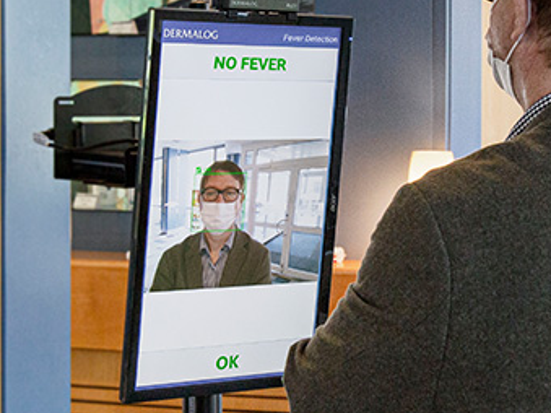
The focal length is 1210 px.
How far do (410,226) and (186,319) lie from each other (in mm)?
1099

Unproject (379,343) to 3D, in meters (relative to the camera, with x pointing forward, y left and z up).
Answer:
(1.31, -0.11, -0.15)

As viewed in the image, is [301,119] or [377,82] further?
[377,82]

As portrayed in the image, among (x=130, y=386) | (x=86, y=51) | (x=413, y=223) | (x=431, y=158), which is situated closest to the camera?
(x=413, y=223)

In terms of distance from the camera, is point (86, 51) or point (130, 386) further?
point (86, 51)

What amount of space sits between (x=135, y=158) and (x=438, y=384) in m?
1.17

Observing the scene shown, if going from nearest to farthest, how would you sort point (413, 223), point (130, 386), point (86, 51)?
point (413, 223), point (130, 386), point (86, 51)

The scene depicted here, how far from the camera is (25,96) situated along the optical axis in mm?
2520

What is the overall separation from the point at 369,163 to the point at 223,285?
2798mm

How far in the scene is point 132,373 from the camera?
7.50ft

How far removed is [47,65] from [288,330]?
759 millimetres

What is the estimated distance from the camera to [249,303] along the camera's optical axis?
2.40 m

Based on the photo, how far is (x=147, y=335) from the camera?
2.30 m

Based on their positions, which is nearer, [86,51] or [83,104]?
[83,104]

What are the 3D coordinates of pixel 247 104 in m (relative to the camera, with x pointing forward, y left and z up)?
(2.34, 0.05, 0.20)

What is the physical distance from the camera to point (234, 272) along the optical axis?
2377mm

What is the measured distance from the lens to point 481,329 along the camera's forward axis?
128cm

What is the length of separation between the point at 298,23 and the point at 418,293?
3.87ft

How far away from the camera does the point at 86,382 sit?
4.80 metres

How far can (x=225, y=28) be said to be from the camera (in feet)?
7.49

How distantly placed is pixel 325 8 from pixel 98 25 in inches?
40.7

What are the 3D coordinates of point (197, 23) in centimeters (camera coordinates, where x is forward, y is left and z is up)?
(225, 14, 34)

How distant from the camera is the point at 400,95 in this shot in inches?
198
